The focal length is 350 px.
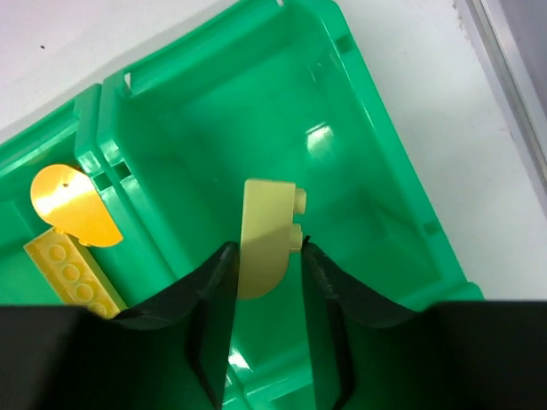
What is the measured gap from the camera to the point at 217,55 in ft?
0.59

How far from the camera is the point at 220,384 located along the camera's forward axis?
107 millimetres

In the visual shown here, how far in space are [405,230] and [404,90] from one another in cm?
9.4

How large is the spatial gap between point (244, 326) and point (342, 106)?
0.12 metres

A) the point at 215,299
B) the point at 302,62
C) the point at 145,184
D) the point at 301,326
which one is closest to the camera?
the point at 215,299

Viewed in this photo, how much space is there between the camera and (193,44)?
0.18 meters

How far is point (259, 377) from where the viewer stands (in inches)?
6.57

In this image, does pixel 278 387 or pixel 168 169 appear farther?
pixel 168 169

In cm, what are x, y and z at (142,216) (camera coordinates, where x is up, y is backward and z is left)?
(-0.5, -15.8, 5.9)

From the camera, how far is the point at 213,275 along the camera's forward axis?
10.5 centimetres

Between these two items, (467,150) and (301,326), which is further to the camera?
(467,150)

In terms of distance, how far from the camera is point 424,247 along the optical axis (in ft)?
0.54

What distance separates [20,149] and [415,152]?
0.772 feet

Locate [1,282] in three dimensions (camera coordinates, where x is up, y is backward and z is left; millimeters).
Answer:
(-47, -207, 164)

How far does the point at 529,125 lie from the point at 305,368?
0.21 meters

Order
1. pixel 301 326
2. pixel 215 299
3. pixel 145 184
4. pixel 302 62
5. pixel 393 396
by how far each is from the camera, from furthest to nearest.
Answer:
pixel 302 62 → pixel 301 326 → pixel 145 184 → pixel 215 299 → pixel 393 396

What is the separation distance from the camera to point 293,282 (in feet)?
0.73

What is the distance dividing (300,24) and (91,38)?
139mm

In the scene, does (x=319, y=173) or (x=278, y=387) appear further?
(x=319, y=173)

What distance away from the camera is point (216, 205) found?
23.0 cm

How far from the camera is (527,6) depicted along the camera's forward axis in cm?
21.3

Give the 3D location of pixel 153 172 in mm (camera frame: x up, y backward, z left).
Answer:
(16, -170, 59)
